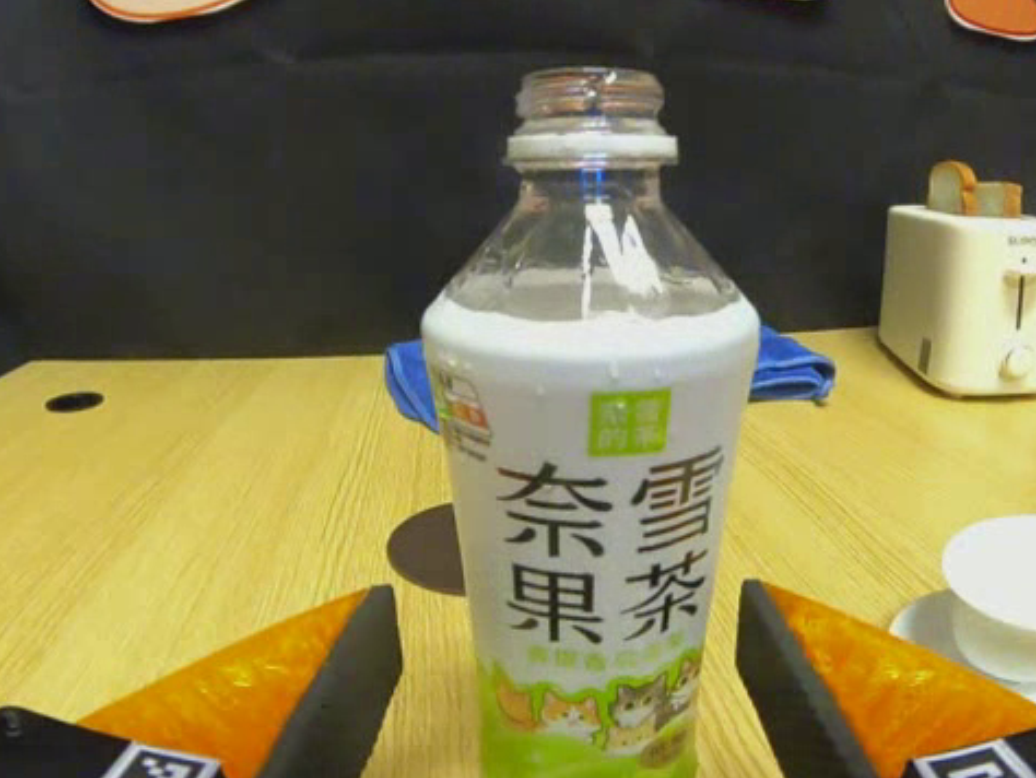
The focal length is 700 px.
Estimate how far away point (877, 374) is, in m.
0.59
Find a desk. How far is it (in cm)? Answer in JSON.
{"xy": [151, 532], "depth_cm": 31.3}
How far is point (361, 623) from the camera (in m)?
0.12
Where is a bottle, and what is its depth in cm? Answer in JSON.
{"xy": [593, 532], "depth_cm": 10.7}
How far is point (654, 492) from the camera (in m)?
0.11
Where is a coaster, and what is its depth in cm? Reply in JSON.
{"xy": [425, 549], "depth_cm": 31.9}
